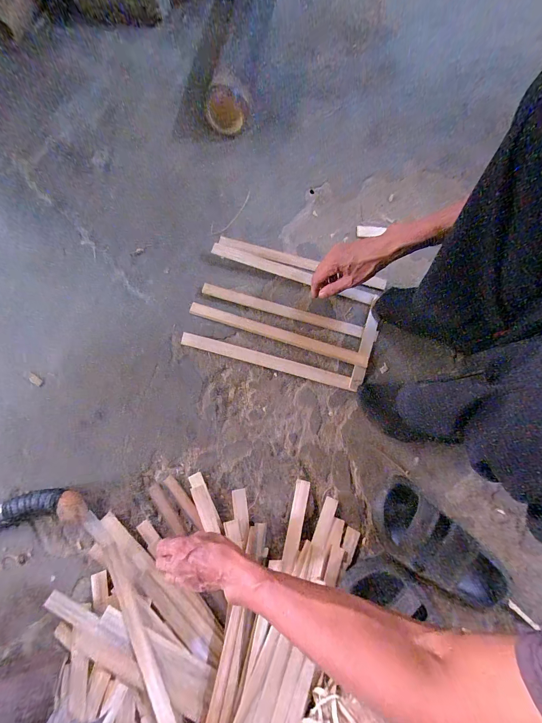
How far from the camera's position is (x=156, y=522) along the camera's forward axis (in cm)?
46.3

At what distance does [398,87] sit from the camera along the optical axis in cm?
48.0

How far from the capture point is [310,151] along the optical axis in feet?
1.716

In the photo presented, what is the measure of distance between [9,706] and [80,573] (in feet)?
0.475

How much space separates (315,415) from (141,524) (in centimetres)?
34.2

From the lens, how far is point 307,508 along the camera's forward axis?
1.525ft

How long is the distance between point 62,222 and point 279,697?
0.914 m

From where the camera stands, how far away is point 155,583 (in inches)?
17.30

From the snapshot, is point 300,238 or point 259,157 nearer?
point 259,157

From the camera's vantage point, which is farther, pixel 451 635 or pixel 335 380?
pixel 335 380

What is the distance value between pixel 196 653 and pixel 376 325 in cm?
60.2

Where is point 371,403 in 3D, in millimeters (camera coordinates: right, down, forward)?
(179, 75, 495)

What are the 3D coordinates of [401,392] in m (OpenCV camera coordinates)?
(0.228, 0.054, 0.486)

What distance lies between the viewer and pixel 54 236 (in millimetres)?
581

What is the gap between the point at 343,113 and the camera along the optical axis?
1.580 ft

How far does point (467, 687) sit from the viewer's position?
195 millimetres

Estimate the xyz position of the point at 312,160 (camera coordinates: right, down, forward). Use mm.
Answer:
(81, -390, 539)

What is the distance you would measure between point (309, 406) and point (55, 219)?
0.645 m

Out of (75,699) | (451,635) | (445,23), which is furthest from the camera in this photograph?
(445,23)

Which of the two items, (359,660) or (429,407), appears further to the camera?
(429,407)

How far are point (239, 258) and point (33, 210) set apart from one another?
17.69 inches

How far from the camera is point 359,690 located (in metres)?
0.229

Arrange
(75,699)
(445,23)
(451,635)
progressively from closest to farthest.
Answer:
(451,635)
(75,699)
(445,23)
